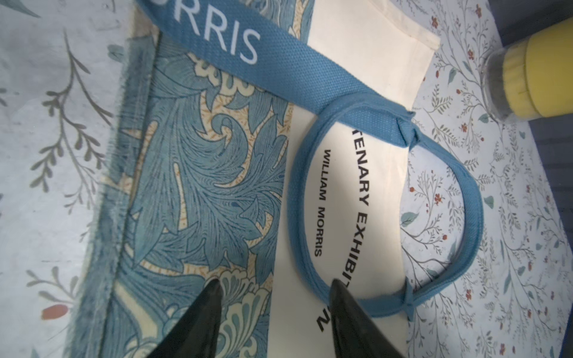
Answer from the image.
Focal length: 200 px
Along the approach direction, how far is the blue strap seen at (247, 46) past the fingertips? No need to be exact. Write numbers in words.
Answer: four inches
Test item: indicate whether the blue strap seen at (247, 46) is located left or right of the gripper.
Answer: left
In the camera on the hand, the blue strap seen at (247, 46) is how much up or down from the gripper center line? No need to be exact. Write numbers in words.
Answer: up: four inches
